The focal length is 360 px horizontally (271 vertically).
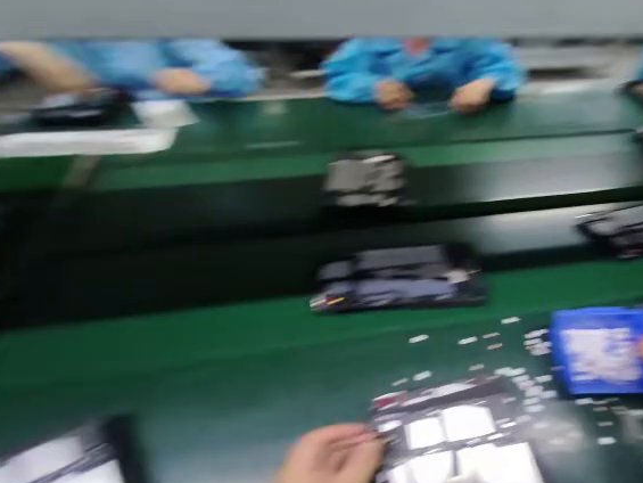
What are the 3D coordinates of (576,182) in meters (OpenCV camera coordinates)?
(0.856, -0.308, 1.144)

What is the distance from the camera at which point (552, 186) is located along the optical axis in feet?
3.89

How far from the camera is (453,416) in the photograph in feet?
1.07

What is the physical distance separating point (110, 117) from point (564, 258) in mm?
1153

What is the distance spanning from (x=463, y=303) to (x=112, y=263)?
62.3cm

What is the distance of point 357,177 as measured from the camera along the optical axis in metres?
0.79

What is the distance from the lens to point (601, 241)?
1.724 feet

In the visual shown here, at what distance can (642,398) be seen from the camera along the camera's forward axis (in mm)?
303

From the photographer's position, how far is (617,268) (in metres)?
0.46

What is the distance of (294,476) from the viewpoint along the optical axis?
280 millimetres

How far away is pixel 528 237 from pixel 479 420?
447mm

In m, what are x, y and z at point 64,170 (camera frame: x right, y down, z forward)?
(-0.452, -0.158, 0.995)

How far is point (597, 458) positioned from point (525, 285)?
316 mm

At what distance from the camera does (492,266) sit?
0.53m

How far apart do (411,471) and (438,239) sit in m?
0.50

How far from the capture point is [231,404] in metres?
0.48

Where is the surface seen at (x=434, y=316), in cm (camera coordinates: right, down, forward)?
(15.1, 13.5, 49.6)
